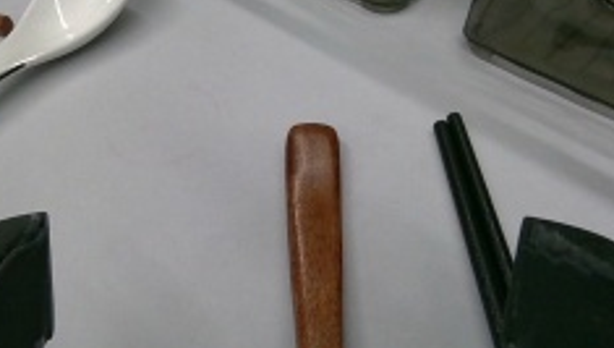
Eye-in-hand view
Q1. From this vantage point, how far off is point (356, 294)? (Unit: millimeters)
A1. 145 mm or so.

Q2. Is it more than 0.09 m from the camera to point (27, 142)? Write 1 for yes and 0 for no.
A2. 1

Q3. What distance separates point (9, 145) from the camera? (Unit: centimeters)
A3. It's 17.9 cm away.

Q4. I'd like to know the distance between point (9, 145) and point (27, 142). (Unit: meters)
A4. Around 0.006 m.

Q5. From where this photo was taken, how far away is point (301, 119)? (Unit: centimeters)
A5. 18.6 cm or so.

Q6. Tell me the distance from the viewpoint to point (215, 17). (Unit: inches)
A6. Roughly 8.8 in.

